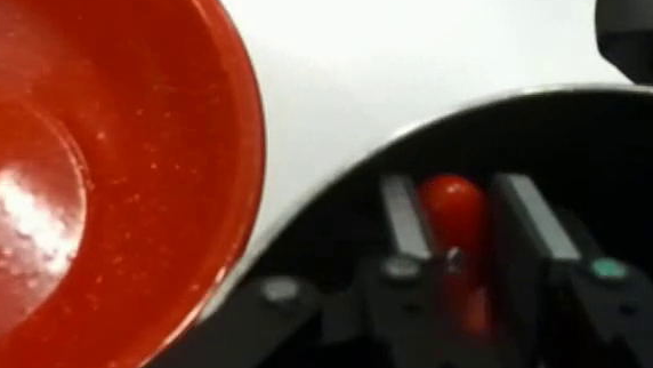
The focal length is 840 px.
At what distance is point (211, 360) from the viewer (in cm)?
10.5

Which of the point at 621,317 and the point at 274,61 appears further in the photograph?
the point at 274,61

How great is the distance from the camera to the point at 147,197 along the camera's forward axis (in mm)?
231

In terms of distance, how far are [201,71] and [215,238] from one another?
0.171 feet

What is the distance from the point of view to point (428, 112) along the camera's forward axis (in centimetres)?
30.4

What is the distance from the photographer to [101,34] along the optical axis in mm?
244

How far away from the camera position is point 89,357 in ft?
0.621

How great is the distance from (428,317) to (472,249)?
0.183 ft

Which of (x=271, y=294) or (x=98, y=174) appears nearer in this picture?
(x=271, y=294)

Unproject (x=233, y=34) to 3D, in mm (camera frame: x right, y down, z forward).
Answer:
(-25, -40, 219)

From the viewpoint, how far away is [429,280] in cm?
12.6

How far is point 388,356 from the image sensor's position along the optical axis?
0.347 feet

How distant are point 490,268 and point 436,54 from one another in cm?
16.9

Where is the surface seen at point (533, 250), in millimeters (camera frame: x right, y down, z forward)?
(34, 11, 140)

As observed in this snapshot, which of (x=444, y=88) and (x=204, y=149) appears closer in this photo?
(x=204, y=149)

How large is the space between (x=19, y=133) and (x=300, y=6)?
0.376ft

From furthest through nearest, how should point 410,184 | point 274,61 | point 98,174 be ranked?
point 274,61
point 98,174
point 410,184

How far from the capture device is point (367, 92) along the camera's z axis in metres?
0.300

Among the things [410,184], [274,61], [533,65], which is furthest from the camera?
[533,65]

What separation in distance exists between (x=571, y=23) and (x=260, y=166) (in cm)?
19.7

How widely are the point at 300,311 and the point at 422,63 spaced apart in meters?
0.212

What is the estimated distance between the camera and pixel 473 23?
333 mm

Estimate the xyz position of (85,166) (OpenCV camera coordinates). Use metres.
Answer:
(-0.073, -0.005, 0.250)
